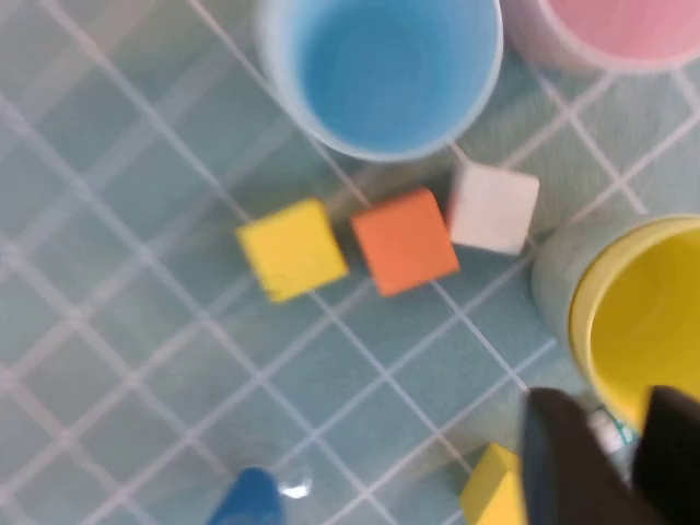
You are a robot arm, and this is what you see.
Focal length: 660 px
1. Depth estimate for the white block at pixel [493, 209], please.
29.1cm.
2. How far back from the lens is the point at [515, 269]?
32.4cm.
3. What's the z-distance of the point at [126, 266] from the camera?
33.3cm.
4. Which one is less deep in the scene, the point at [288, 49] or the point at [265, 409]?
The point at [288, 49].
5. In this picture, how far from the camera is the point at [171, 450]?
34.5cm.
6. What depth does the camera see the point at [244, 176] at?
32.2cm.
